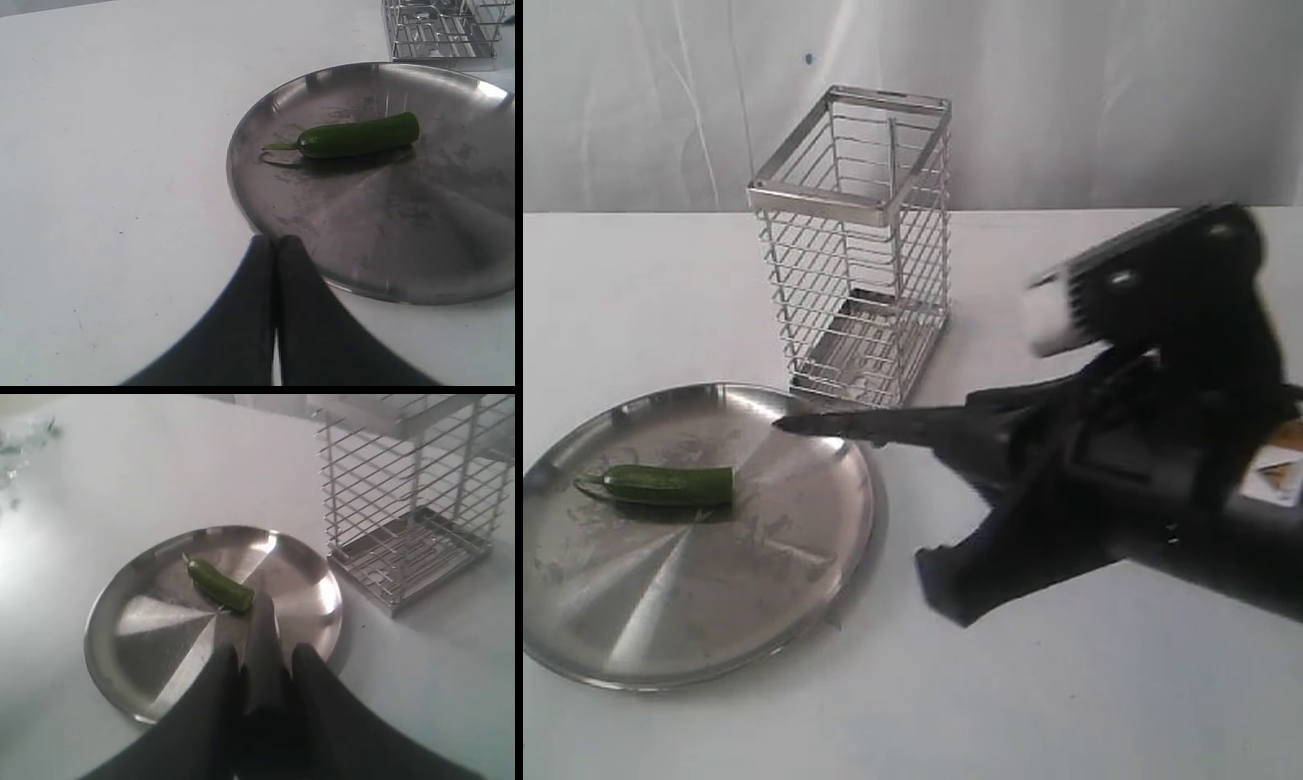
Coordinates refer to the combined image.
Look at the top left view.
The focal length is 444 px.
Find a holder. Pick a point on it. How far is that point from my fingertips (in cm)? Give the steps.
Where the fingertips would meet: pixel (276, 267), depth ~ 12.0 cm
Holder: pixel (448, 5), depth ~ 56.7 cm
Forward = object depth - fingertip depth = 56.7 - 12.0 = 44.7 cm
Right of the fingertips ~ 22.3 cm
Down from the fingertips ~ -21.3 cm
Distance = sqrt(forward**2 + right**2 + down**2) = sqrt(44.7**2 + 22.3**2 + (-21.3)**2) = 54.3 cm
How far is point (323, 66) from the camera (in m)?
0.48
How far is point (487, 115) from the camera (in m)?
0.39
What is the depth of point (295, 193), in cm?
33.4
